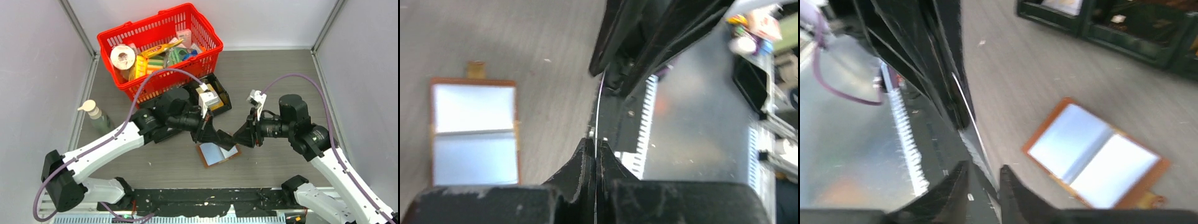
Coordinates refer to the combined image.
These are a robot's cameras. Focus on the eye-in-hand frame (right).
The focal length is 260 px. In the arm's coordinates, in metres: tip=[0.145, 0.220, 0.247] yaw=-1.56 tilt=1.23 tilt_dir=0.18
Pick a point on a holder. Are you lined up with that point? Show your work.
Holder: at (1095, 153)
Going straight down, the gripper lands at: (1059, 198)
Gap right in the picture ~ 0.053 m
Gap up in the picture ~ 0.053 m
Picture right, in the arm's axes = (cos(yaw), sin(yaw)) = (cos(-1.56), sin(-1.56)) = (0.011, -1.000)
Picture up, in the arm's axes = (-sin(yaw), cos(yaw)) = (1.000, 0.011)
Move = gap right * picture right + gap up * picture up = 0.053 * (0.011, -1.000) + 0.053 * (1.000, 0.011) = (0.054, -0.052) m
New position = tip + move = (0.145, 0.220) + (0.054, -0.052) = (0.199, 0.168) m
Length of the move = sqrt(0.054**2 + (-0.052)**2) = 0.075 m
Lined up (within 0.02 m)? 0.075 >= 0.02, so no
